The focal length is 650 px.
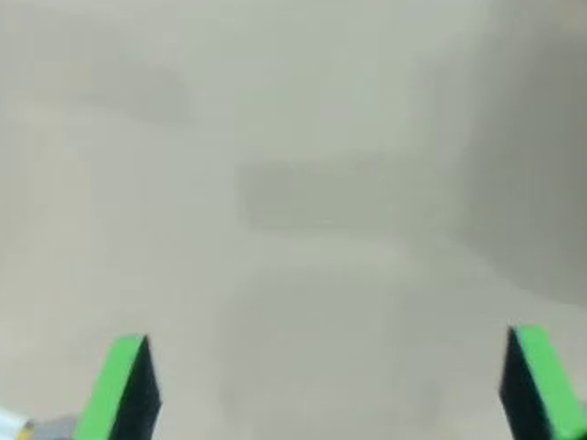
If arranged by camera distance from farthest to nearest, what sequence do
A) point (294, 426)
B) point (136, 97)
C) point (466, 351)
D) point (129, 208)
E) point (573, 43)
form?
point (294, 426), point (466, 351), point (129, 208), point (136, 97), point (573, 43)

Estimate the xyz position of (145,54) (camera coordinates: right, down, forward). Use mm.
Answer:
(-56, -61, 233)

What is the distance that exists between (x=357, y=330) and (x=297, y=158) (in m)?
0.084

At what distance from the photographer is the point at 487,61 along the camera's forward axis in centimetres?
22.4

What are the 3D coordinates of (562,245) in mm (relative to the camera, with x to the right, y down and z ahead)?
(112, 12, 255)

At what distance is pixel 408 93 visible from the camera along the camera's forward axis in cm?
23.2

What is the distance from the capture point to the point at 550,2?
0.696 feet

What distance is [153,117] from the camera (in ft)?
0.799

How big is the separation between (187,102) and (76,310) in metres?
0.116

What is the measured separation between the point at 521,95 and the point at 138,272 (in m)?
0.174

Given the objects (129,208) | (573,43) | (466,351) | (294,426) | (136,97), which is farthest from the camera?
(294,426)

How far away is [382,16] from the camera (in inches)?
8.67

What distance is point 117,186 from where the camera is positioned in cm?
25.8

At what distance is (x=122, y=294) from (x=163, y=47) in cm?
11.3

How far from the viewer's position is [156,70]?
23.5cm

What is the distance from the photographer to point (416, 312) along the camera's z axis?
10.82 inches

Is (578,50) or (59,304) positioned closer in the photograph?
(578,50)

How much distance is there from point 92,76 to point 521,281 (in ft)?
0.639

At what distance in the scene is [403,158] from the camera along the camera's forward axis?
0.243 m

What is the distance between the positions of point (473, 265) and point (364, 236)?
0.157 ft

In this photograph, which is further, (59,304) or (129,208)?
(59,304)

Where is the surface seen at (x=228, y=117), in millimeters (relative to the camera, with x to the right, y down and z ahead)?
(-25, -38, 241)

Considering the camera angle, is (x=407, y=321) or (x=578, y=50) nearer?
(x=578, y=50)
